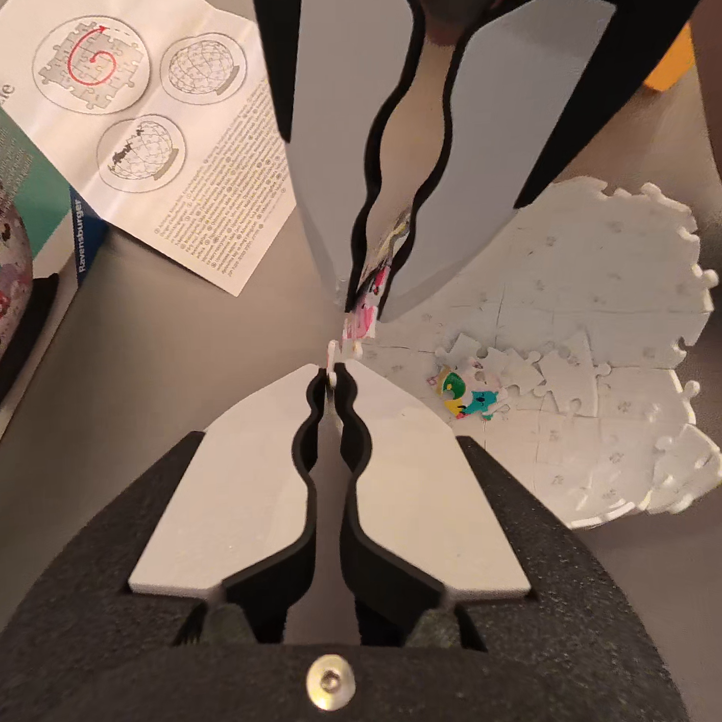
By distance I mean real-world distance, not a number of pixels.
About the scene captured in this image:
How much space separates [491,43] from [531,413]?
145mm

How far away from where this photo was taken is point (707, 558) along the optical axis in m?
0.220

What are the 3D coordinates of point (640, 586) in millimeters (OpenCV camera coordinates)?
(143, 118, 213)

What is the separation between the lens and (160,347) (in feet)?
0.696

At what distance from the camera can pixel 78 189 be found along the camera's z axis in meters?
0.223

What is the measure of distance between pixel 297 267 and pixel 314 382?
5.21 inches

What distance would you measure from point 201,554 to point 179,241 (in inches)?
7.89

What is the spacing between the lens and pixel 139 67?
24.5 cm

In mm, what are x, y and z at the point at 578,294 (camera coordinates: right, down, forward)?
(87, -25, 176)

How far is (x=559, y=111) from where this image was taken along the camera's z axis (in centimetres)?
10.3

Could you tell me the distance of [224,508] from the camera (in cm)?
7.3

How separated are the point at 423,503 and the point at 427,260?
7.6 cm

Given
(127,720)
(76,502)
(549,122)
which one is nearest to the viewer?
(127,720)

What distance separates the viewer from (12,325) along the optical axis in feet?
0.587

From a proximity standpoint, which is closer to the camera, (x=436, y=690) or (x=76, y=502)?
(x=436, y=690)

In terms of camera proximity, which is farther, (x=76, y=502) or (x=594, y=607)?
(x=76, y=502)

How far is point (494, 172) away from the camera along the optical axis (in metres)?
0.112

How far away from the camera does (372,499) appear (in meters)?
0.077

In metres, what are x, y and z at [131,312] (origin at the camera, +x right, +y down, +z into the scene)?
(-0.123, -0.025, 0.215)

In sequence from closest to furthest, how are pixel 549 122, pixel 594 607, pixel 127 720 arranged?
pixel 127 720 → pixel 594 607 → pixel 549 122

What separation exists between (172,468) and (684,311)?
171 millimetres

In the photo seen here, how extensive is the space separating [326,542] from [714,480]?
0.504 ft
